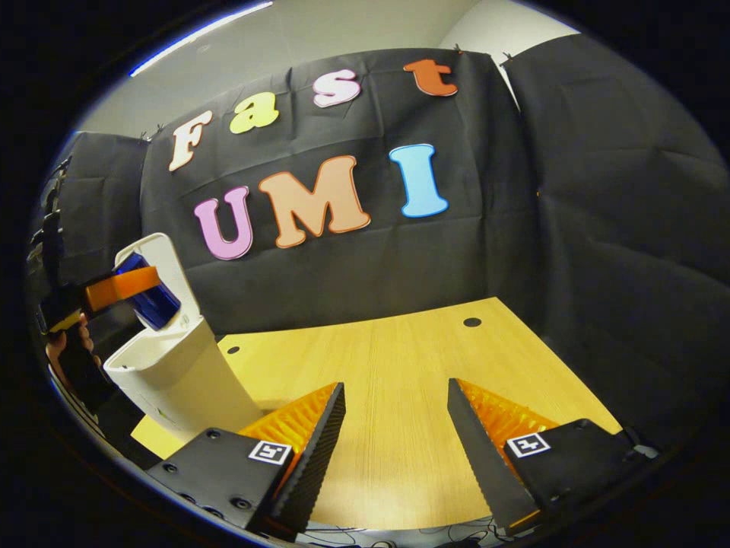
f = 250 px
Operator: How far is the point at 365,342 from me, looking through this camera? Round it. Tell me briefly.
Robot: Roughly 35 inches.
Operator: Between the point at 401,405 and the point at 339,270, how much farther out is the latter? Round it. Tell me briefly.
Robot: About 22 inches further away.
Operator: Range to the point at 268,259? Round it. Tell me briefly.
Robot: Looks like 43 inches.
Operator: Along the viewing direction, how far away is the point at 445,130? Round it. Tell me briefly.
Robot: Roughly 36 inches.
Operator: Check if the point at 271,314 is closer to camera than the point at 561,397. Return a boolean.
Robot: False
